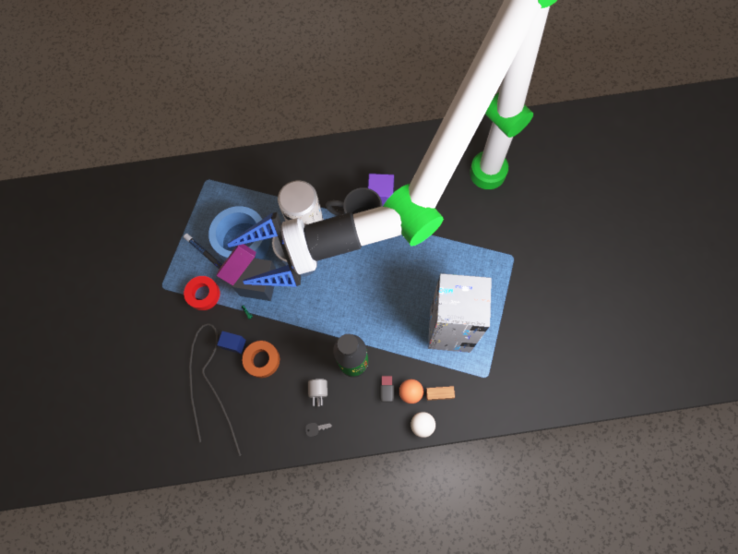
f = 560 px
Query: what depth is the bottle seen at column 351, row 355 at
A rough figure will do. Spell it out.
Result: eight hundred twenty-three millimetres
Query: From the camera, how far is the block seen at column 232, row 342? A rough figure will do. Spell it out.
Result: nine hundred fifty-four millimetres
Query: Find the real distance, not the image one, between the block seen at column 232, row 342 and the bottle seen at column 351, row 355. A rough figure will do. Spell it out.
Result: two hundred forty-five millimetres
